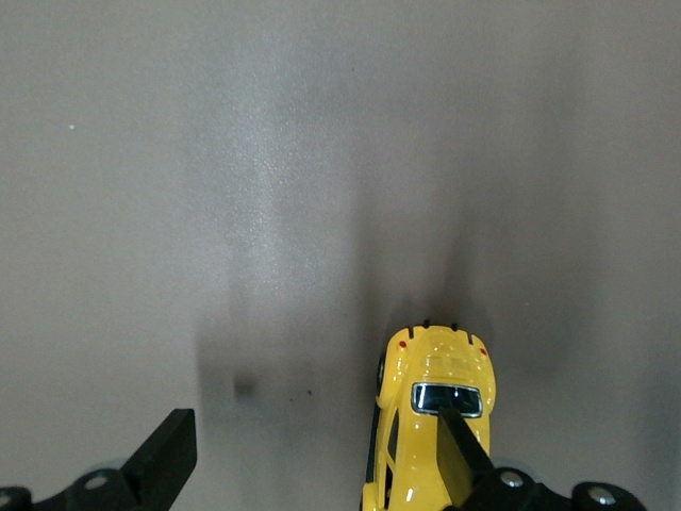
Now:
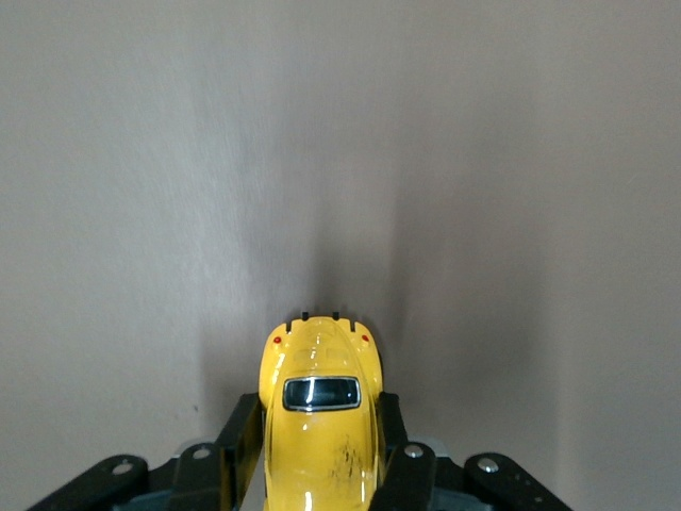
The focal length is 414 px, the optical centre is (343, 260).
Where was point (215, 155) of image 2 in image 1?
[332, 131]
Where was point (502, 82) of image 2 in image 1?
[652, 36]
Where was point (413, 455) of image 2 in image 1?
on the gripper
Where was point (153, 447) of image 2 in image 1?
[269, 423]
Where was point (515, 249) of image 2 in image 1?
[653, 227]
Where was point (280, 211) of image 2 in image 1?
[398, 188]
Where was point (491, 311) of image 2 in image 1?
[621, 294]
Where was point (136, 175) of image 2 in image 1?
[253, 153]
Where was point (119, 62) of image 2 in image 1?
[235, 36]
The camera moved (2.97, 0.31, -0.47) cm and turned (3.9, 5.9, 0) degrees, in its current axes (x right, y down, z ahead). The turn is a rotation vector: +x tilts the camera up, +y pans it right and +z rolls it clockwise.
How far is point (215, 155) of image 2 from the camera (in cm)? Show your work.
Same point in image 1: (332, 131)
Lens distortion: small
Without the rotation = (332, 131) rotated by (-3.9, -5.9, 0) degrees = (290, 160)
Disparity in x = 290 - 215 = 75 px
Pixels from centre = 290 - 343 = -53 px
Depth = (focal length * move right - pixels from centre * move ahead) / disparity = (414 * 2.97 - (-53) * (-0.47)) / 75 = (1229.58 - 24.91) / 75 = 1204.67 / 75 = 16.1 cm
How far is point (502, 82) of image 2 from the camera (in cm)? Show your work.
Same point in image 1: (652, 36)
Lens distortion: small
Without the rotation = (652, 36) rotated by (-3.9, -5.9, 0) degrees = (582, 84)
Disparity in x = 582 - 502 = 80 px
Pixels from centre = 582 - 343 = 239 px
Depth = (focal length * move right - pixels from centre * move ahead) / disparity = (414 * 2.97 - 239 * (-0.47)) / 80 = (1229.58 - (-112.33)) / 80 = 1341.91 / 80 = 16.8 cm
